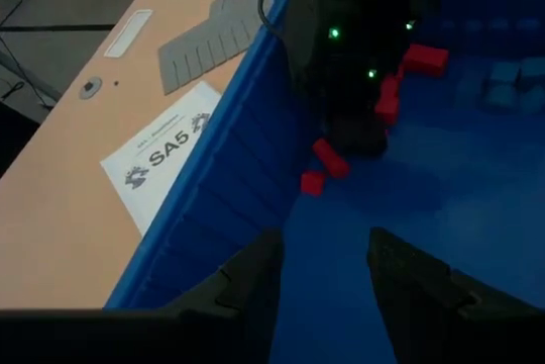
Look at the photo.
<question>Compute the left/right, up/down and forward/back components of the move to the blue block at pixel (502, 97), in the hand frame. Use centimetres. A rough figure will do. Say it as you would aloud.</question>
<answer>right twenty-six centimetres, up two centimetres and forward thirty-five centimetres</answer>
